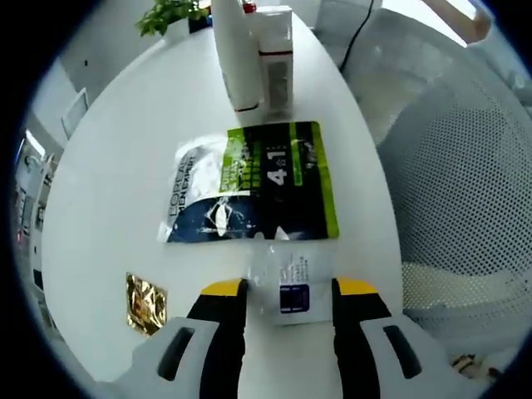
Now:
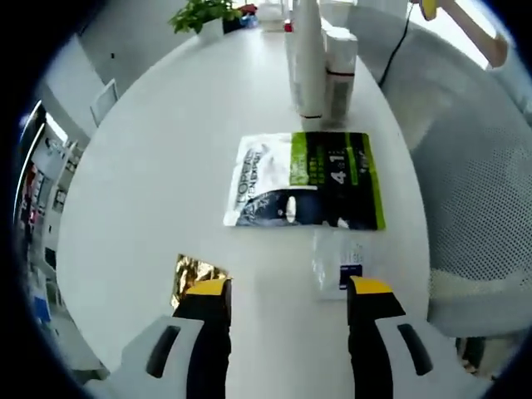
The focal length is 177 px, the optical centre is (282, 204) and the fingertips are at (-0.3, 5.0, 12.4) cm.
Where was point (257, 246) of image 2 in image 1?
[192, 264]
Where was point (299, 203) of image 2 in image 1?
[230, 212]
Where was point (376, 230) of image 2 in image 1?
[327, 239]
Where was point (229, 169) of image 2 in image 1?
[166, 179]
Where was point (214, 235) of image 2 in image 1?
[151, 253]
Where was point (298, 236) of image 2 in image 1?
[230, 252]
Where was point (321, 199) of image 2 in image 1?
[255, 205]
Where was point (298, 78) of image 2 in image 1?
[223, 67]
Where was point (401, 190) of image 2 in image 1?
[360, 186]
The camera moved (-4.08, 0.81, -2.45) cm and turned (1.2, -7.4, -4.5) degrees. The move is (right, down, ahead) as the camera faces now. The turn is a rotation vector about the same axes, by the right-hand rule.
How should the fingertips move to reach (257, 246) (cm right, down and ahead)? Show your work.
In image 1: (192, 264)
Lens distortion: too large to triangulate
Depth by eye: about 16.0 cm
Right of the camera = (x - centre x) * depth / focal length = (257 - 282) * 16.0 / 177 = -2.3 cm
Down from the camera = (y - centre y) * depth / focal length = (246 - 204) * 16.0 / 177 = 3.8 cm
Offset = (right, down, depth) - fingertips = (-2.3, 3.8, 16.0) - (-0.3, 5.0, 12.4) = (-2.0, -1.2, 3.6) cm
Is that point where the fingertips would close? no
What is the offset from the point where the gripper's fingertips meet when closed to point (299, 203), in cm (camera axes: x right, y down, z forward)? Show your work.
In image 1: (230, 212)
Lens distortion: small
Corrected for the turn = (230, 212) rotated by (-1.2, 7.4, 4.5) degrees = (253, 212)
Parallax in x = 253 - 299 = -46 px
Pixels from centre = 253 - 282 = -29 px
Depth = (focal length * move right - pixels from centre * move ahead) / parallax = (177 * (-4.08) - (-29) * (-2.45)) / (-46) = (-722.16 - 71.05) / (-46) = -793.21 / (-46) = 17.2 cm
Right of the camera = (x - centre x) * depth / focal length = (299 - 282) * 17.2 / 177 = 1.7 cm
Down from the camera = (y - centre y) * depth / focal length = (203 - 204) * 17.2 / 177 = -0.1 cm
Offset = (right, down, depth) - fingertips = (1.7, -0.1, 17.2) - (-0.3, 5.0, 12.4) = (2.0, -5.1, 4.8) cm
Is that point where the fingertips would close? no
